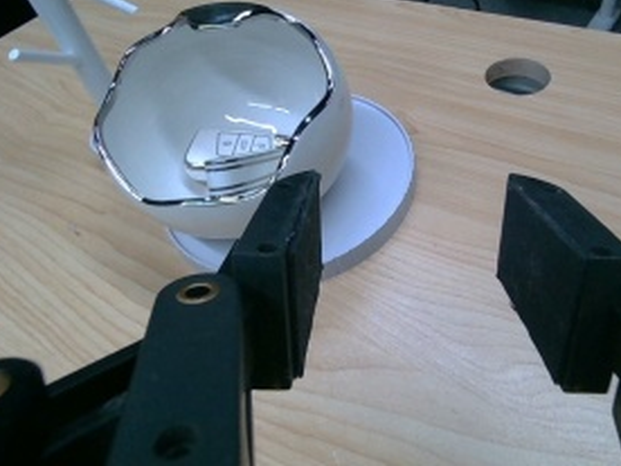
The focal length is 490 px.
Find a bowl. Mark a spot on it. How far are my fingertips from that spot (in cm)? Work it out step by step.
Where the fingertips would meet: at (411, 233), depth ≈ 11.2 cm
Bowl: at (226, 115), depth ≈ 31.9 cm
Forward = object depth - fingertip depth = 31.9 - 11.2 = 20.7 cm
Right of the fingertips ≈ -10.4 cm
Down from the fingertips ≈ -6.1 cm
Total distance = √(forward² + right² + down²) = √(20.7² + (-10.4)² + (-6.1)²) = 24.0 cm
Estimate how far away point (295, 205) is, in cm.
9.0
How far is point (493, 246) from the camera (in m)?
0.280
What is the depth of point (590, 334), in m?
0.078
